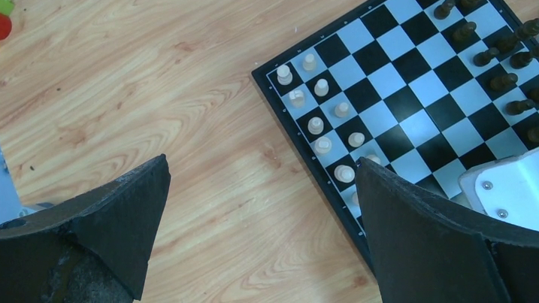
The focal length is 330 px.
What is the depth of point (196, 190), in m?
0.40
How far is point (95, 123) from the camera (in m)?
0.42
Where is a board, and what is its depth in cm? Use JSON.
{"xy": [435, 124], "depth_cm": 35.3}
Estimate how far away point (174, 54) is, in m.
0.42
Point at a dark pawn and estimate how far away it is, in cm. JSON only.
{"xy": [483, 56], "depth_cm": 34.0}
